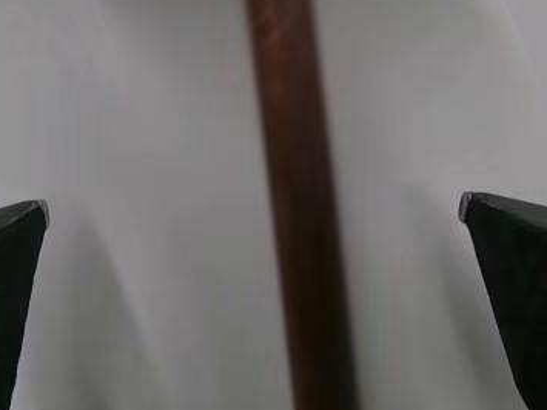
What distance is the rod located at 284,179 from the camera at? I need it in centimetres.
It's 8.4 cm away.
Could you tell me how far apart pixel 96,205 and the rod located at 284,179 really are? I need it in centimetres.
Somewhere around 5.9 cm.
how far away is pixel 96,205 from the camera in this shot
I need it in centimetres.
About 12.8 cm.
Estimate how far pixel 344,344 lies from pixel 131,381 in the physical scene. I need it in centimetres.
Best guess: 5.3 cm.
distance camera pixel 543,219
I need it in centimetres.
Roughly 8.6 cm from the viewpoint.
What's the z-distance of pixel 202,137 from the camera? I need it in centimetres.
It's about 13.5 cm away.
